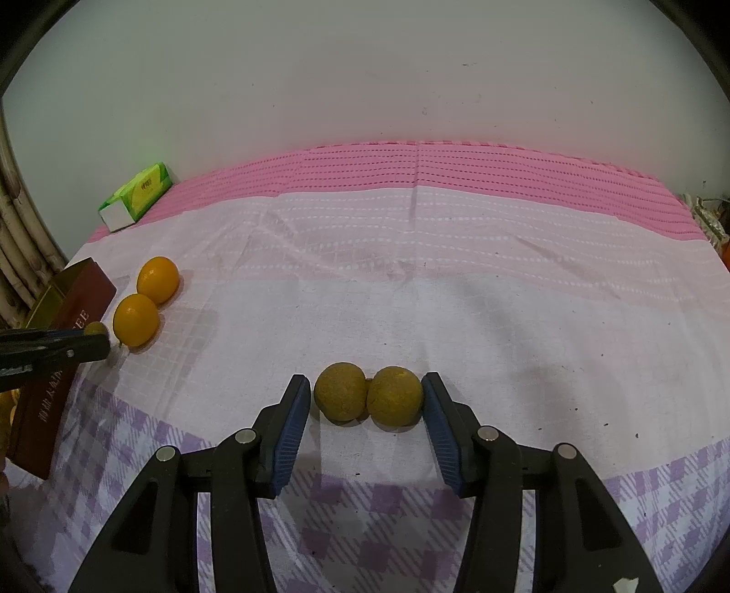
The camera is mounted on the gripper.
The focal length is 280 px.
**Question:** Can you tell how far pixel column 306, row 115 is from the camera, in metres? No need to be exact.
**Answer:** I'd estimate 0.33 m.

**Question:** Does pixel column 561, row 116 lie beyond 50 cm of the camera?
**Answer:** Nope

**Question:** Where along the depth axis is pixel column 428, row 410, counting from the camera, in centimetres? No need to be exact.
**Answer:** I'd say 10 cm.

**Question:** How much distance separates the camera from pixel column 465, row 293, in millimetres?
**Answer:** That's 156 mm.

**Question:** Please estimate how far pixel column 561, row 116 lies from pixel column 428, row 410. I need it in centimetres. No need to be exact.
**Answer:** roughly 42 cm

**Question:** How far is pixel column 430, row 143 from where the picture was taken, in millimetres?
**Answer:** Its depth is about 323 mm.

